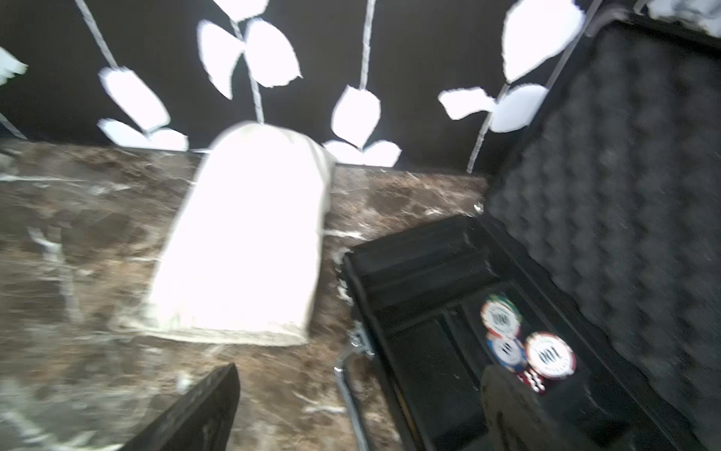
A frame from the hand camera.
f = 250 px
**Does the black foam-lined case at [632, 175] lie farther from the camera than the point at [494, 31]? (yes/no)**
No.

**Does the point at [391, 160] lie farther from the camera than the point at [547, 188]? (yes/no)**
Yes.

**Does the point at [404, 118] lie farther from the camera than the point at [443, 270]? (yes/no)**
Yes.

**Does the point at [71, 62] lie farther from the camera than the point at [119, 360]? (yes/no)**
Yes.

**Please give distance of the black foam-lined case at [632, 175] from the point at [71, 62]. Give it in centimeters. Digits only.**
70.9

